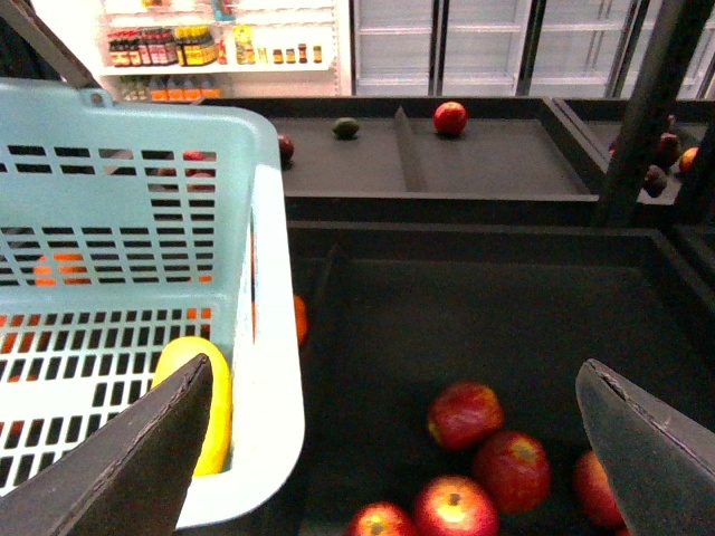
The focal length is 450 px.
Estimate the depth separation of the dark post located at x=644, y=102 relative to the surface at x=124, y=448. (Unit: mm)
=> 619 millimeters.
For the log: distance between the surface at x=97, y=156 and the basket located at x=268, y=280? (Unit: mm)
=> 196 millimeters.
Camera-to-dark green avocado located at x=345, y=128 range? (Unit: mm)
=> 1090 millimeters.
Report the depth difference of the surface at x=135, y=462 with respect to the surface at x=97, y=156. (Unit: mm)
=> -257 millimeters.
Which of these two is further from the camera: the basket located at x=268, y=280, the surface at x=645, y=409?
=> The basket located at x=268, y=280.
